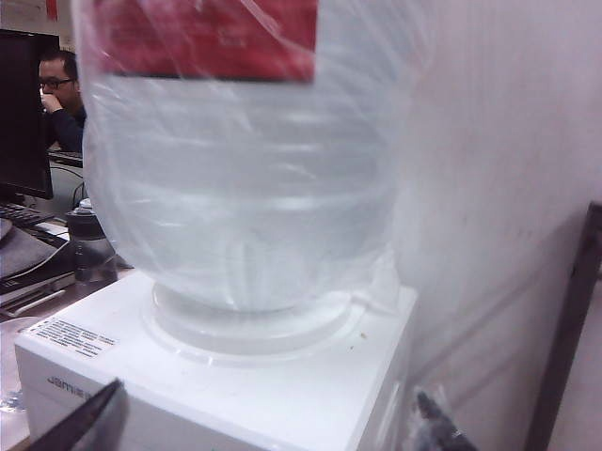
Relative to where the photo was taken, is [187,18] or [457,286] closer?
[187,18]

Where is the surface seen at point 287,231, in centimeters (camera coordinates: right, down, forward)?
(-1.3, 0.5, 29.3)

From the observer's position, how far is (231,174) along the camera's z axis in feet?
0.886

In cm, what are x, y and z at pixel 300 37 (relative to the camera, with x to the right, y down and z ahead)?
(-0.3, -10.7, 24.6)

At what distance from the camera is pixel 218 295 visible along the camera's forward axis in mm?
325

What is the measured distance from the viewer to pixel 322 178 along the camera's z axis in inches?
11.10

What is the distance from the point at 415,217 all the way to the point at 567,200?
0.154 meters

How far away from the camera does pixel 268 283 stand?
0.319 m

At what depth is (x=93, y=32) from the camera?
10.50 inches

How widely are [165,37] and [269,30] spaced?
0.202 feet

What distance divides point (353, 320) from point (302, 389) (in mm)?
107

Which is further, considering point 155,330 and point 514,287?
point 514,287

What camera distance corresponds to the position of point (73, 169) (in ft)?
3.554

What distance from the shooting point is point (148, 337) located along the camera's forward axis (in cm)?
36.7

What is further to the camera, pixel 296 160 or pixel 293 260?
pixel 293 260

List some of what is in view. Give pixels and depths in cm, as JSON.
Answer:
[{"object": "bottle", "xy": [245, 160], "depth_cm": 26.7}]

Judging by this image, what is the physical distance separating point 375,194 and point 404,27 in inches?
4.47

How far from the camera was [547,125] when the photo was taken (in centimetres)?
42.8
